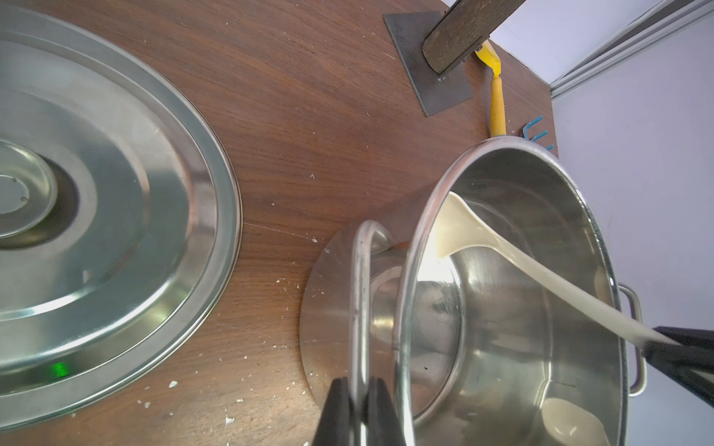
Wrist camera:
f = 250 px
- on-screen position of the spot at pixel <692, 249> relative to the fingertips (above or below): above
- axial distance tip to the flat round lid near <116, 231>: 11 centimetres
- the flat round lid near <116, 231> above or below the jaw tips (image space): above
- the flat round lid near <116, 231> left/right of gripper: left
